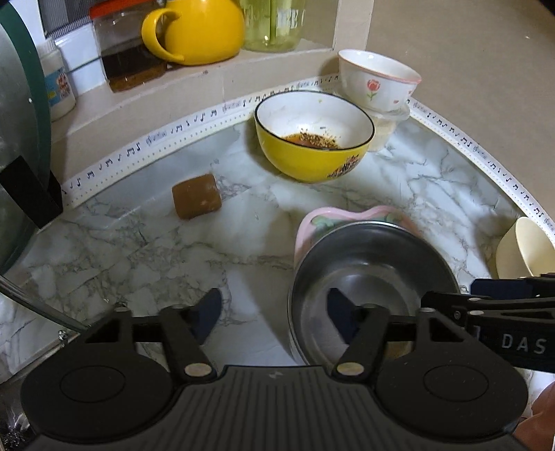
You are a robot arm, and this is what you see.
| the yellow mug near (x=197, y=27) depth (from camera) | 187mm |
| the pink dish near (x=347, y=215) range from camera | 183mm |
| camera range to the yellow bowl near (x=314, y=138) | 317mm |
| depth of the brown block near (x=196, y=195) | 263mm |
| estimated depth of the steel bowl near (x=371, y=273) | 183mm |
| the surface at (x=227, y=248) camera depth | 243mm |
